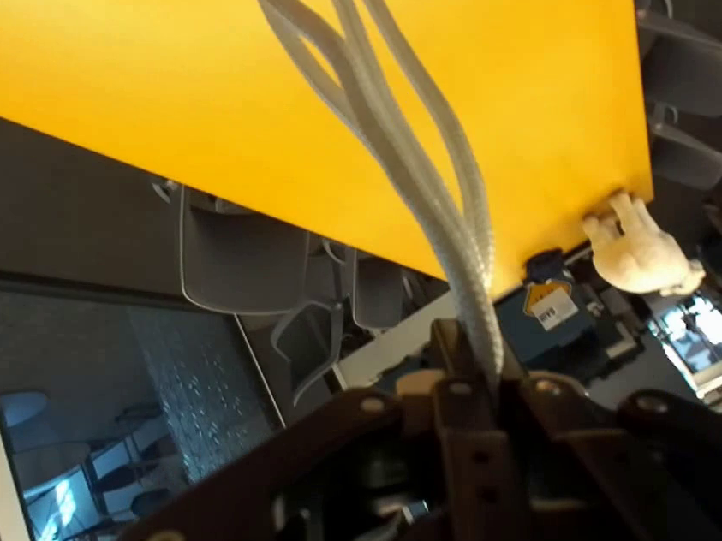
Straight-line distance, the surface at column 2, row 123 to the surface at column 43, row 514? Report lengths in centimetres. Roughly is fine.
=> 269 centimetres
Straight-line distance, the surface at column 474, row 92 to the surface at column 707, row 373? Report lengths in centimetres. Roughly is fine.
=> 795 centimetres
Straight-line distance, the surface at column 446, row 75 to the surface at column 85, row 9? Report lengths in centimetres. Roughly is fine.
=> 78 centimetres
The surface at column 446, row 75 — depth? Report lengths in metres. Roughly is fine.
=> 1.37 metres
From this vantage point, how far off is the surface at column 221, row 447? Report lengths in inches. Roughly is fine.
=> 134 inches
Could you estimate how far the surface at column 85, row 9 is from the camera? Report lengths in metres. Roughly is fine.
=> 0.82 metres
